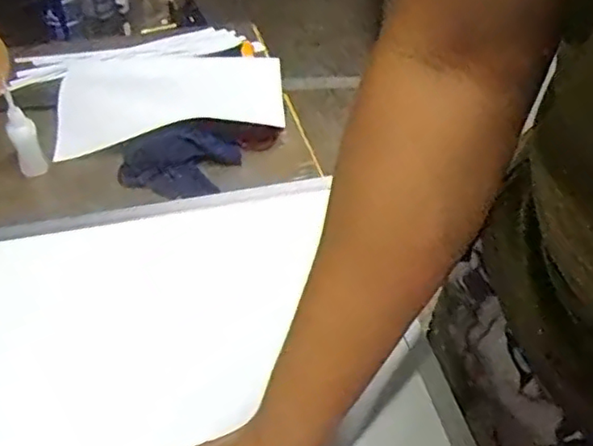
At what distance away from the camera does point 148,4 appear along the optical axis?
3.900ft

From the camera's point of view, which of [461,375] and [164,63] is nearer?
[461,375]

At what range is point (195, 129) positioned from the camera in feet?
2.351

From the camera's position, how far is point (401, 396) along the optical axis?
518 mm

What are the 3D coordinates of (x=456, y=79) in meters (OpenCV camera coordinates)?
(0.083, -0.074, 0.328)

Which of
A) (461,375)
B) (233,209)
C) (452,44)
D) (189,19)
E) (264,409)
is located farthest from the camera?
(189,19)

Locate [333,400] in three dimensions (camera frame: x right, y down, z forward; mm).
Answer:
(21, 101, 368)

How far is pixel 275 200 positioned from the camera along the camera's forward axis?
2.267 feet

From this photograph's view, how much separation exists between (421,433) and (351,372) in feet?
0.576

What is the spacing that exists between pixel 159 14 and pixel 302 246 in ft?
2.318

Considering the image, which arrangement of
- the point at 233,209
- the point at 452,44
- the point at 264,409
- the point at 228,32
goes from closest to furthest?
1. the point at 452,44
2. the point at 264,409
3. the point at 233,209
4. the point at 228,32

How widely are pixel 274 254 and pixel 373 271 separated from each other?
359 millimetres

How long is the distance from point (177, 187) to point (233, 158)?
0.072 meters

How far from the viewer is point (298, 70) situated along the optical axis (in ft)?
7.597

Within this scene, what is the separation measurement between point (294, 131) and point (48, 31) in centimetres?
55.4

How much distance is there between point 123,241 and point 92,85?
0.250 m

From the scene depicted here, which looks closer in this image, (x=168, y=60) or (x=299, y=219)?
(x=299, y=219)

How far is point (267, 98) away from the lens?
34.32 inches

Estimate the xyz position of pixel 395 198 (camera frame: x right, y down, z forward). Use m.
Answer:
(0.055, -0.014, 0.352)

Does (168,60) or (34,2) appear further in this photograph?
(34,2)

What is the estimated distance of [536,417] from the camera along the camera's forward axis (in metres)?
0.490

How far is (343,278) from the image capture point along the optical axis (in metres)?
0.365

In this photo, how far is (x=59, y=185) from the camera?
718 millimetres
